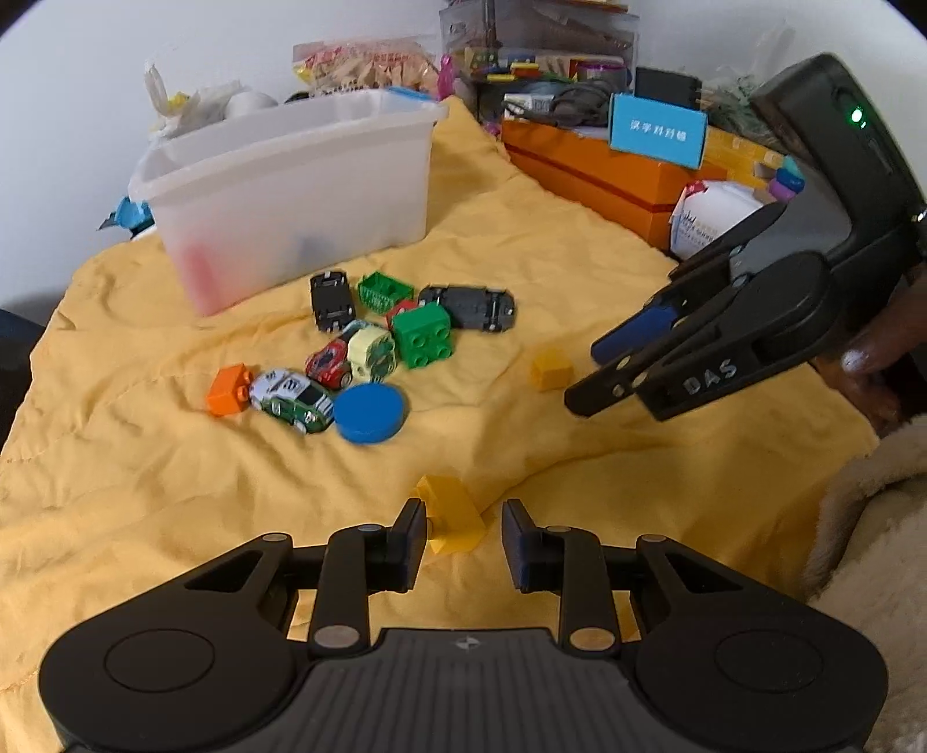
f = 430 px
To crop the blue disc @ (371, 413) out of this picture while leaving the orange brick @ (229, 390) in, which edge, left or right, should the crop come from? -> right
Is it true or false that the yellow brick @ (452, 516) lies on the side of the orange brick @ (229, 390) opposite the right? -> false
